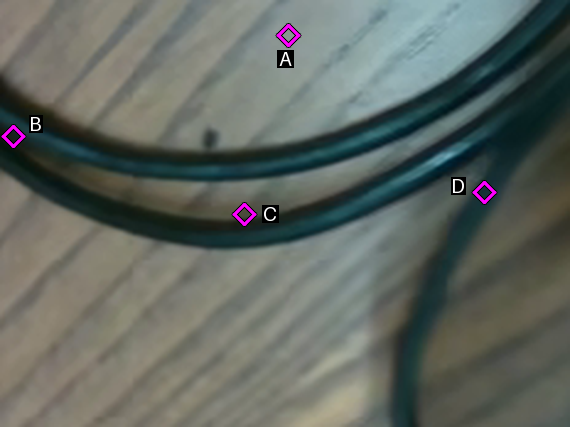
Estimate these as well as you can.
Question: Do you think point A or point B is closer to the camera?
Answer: Point A.

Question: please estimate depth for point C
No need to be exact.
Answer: Approx. 14 centimetres.

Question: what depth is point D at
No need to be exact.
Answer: Approx. 12 centimetres.

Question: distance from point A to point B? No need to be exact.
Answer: Approx. 6 centimetres.

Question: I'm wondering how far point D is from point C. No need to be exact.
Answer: Approx. 4 centimetres.

